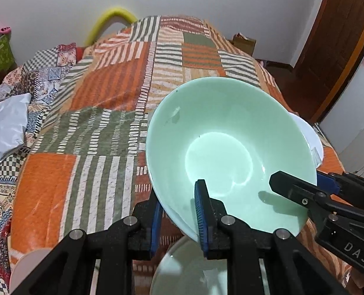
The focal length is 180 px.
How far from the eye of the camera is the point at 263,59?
5.939ft

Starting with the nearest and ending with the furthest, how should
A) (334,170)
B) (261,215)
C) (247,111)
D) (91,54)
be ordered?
(261,215)
(247,111)
(334,170)
(91,54)

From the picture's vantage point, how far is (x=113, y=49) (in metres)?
0.488

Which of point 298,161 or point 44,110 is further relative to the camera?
point 44,110

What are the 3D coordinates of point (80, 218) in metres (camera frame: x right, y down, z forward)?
(-0.139, 0.099, 0.206)

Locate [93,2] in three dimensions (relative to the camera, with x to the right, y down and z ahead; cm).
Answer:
(-67.4, -109.4, 90.4)

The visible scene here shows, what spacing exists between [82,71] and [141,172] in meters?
0.413

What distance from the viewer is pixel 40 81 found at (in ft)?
2.056

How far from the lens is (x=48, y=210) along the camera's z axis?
201 millimetres

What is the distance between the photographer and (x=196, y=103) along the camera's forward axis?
0.501 feet

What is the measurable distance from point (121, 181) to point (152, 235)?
0.189m

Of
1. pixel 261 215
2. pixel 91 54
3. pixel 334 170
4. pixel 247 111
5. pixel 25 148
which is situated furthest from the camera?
pixel 91 54

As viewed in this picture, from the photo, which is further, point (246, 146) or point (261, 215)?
point (246, 146)

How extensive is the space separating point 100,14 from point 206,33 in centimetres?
103.2

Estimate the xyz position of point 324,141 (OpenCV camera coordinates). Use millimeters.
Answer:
(366, -10, 356)

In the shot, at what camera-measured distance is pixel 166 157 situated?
0.130 metres

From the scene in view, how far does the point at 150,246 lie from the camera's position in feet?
0.227

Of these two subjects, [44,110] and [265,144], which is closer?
[265,144]

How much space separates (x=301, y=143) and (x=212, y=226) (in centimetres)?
12.5

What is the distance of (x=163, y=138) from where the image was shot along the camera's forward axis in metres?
0.128

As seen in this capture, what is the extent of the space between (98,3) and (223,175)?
1.513 m

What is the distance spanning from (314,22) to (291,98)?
1089 mm

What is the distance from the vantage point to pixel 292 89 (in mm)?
1678
